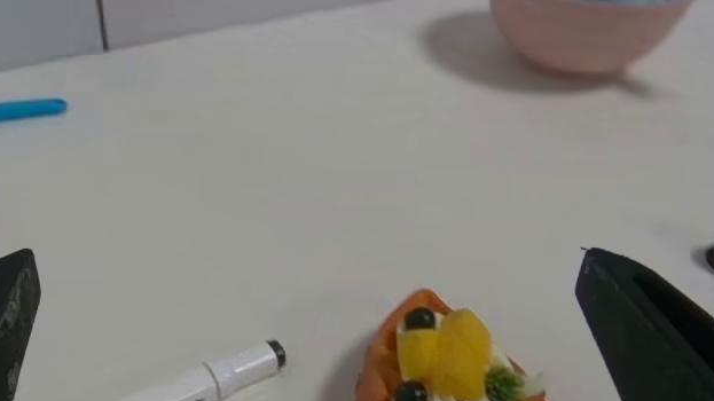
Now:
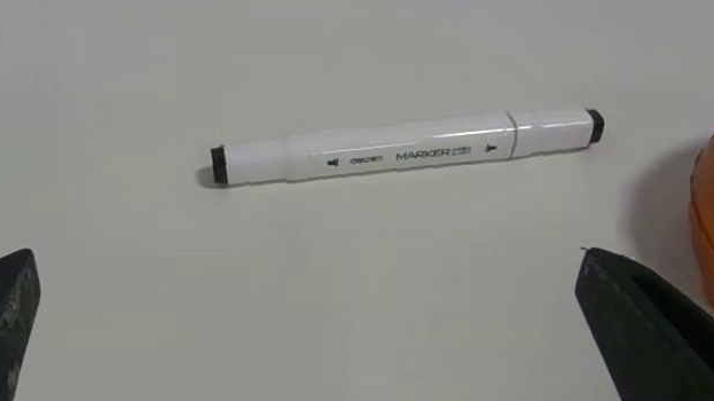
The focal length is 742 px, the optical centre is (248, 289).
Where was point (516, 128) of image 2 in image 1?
[216, 381]
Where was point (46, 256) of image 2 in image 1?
out of view
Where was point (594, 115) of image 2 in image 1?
[275, 347]
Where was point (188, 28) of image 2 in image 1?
out of view
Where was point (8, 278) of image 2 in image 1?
on the gripper
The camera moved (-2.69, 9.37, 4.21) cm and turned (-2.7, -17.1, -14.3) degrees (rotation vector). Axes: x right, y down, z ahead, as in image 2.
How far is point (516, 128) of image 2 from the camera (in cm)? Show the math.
Same point in image 1: (216, 381)
Lens distortion: small
With the camera's turn undone = (216, 381) rotated by (2.7, 17.1, 14.3) degrees = (421, 365)
Parallax in y = 365 - 128 = 237 px
Pixels from centre = 365 - 289 = 76 px
Depth = (focal length · move down - pixels from centre · move ahead) / parallax = (742 · 9.37 - 76 · 4.21) / 237 = (6952.54 - 319.96) / 237 = 6632.58 / 237 = 28.0 cm
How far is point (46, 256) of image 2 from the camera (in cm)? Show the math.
Same point in image 1: out of view, so can't triangulate
Estimated depth ≈ 26.2 cm
